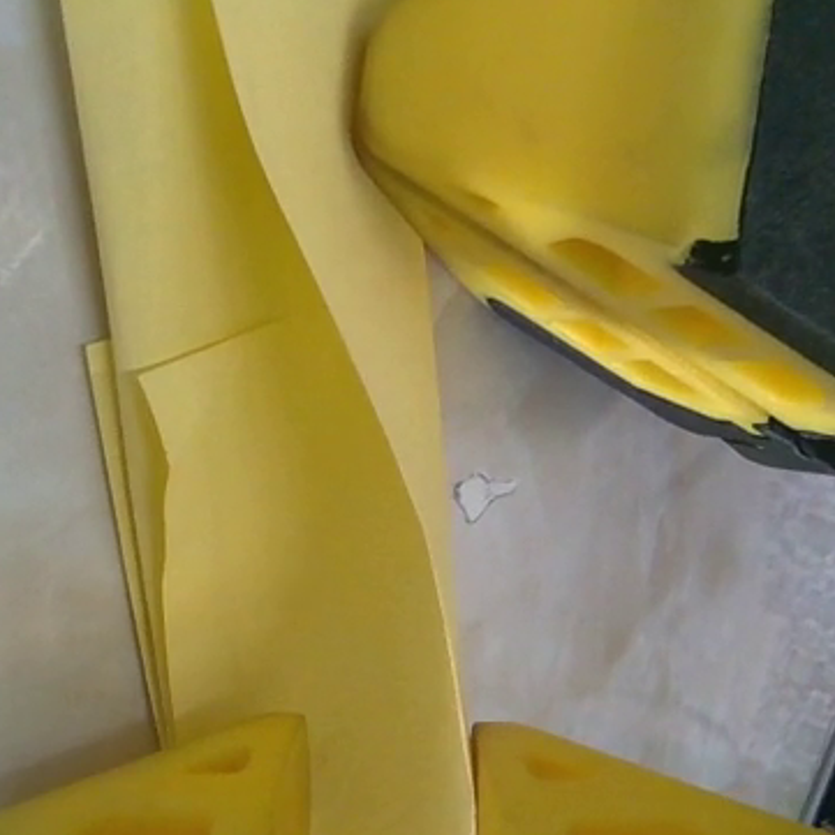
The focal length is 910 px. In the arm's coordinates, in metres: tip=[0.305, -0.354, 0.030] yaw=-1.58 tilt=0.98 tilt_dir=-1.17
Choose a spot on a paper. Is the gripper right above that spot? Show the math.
Paper: pixel (274, 385)
Where the gripper would land: (352, 752)
Error right in the picture ≈ -0.004 m
Error up in the picture ≈ 0.039 m
Picture right, in the arm's axes = (cos(yaw), sin(yaw)) = (cos(-1.58), sin(-1.58)) = (-0.009, -1.000)
Picture up, in the arm's axes = (-sin(yaw), cos(yaw)) = (1.000, -0.009)
Move = error right × picture right + error up × picture up = -0.004 × (-0.009, -1.000) + 0.039 × (1.000, -0.009) = (0.039, 0.004) m
Target = tip + move = (0.305, -0.354) + (0.039, 0.004) = (0.344, -0.350) m
Length of the move = √(0.039² + 0.004²) = 0.039 m
Lined up (within 0.02 m)? 0.039 ≥ 0.02, so no
